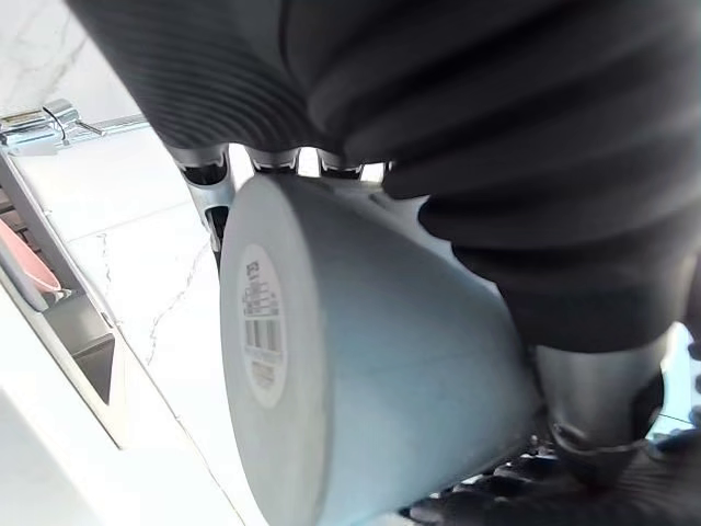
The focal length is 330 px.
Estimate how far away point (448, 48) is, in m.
0.045
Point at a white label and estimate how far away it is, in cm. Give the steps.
Position in the image: (261, 320)
Edges: (258, 245), (266, 406)
Size in pixels = sqrt((266 - 258)^2 + (406 - 245)^2) = 161 px
Real size: about 4.3 cm
Depth = focal length * real size / size in pixels = 330 * 4.3 / 161 = 8.8 cm
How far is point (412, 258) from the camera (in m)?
0.074
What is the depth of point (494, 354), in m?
0.075
